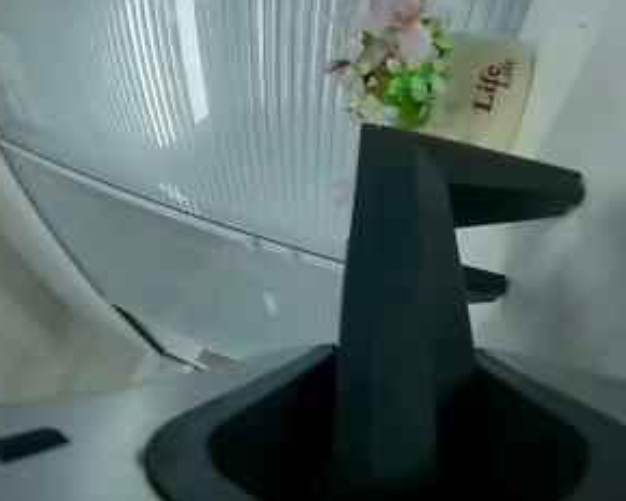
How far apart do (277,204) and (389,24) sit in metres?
0.506

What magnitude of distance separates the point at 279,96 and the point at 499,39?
35.4 cm

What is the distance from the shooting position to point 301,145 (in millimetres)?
534

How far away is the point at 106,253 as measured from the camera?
1.236 m

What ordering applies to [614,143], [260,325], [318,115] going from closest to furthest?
[614,143] → [318,115] → [260,325]

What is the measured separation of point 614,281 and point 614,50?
11.7 cm

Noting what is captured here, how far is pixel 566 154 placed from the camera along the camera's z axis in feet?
0.473

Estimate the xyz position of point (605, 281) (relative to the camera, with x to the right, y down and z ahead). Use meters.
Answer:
(0.112, 0.017, 0.097)

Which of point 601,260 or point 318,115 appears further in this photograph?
point 318,115

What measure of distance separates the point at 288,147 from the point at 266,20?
212mm

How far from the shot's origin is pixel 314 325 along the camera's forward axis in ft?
3.345

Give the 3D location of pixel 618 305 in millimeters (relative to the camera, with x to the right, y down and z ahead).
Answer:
(106, 25, 87)

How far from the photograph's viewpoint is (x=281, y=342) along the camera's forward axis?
1225mm

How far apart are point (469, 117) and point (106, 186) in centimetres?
93.6

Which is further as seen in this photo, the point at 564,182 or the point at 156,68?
the point at 156,68

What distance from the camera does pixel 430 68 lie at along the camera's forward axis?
192mm

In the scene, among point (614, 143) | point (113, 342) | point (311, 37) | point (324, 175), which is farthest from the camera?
point (113, 342)

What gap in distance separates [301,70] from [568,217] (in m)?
0.414

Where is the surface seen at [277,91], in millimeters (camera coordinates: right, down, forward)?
(-62, -240, 472)

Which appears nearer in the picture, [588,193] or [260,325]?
[588,193]

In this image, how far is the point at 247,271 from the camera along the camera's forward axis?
90.3cm

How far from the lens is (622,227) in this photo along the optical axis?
0.295 ft

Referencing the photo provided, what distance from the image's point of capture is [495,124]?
0.217 m
